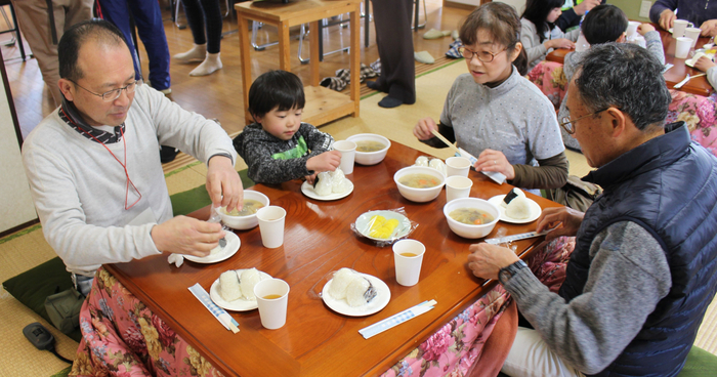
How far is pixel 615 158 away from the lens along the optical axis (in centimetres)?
118

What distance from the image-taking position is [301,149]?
6.40 feet

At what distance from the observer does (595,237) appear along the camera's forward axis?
1.13 metres

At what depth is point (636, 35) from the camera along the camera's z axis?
3350mm

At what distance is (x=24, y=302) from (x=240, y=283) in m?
1.48

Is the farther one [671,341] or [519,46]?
[519,46]

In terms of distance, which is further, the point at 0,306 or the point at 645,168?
the point at 0,306

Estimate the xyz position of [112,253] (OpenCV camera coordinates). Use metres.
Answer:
(-0.60, 0.16, 1.21)

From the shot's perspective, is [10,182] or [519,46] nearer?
[519,46]

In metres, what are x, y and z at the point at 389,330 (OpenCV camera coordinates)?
(0.07, 0.31, 1.07)

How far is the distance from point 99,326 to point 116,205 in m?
0.42

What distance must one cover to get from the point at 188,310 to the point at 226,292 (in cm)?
9

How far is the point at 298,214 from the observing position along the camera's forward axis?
150cm

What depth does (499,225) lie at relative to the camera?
1.46 m

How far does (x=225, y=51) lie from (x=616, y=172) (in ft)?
16.1

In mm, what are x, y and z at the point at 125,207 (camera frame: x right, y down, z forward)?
(-759, 62, 1617)

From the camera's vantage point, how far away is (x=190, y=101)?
13.6ft

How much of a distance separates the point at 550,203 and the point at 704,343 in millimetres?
989

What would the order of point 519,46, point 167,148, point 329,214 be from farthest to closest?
1. point 167,148
2. point 519,46
3. point 329,214

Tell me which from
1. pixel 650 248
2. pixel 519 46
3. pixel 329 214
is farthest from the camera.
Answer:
pixel 519 46

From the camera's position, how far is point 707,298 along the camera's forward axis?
1.17 metres

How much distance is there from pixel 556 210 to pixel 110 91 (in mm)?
1293

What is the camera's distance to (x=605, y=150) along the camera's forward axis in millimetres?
1178
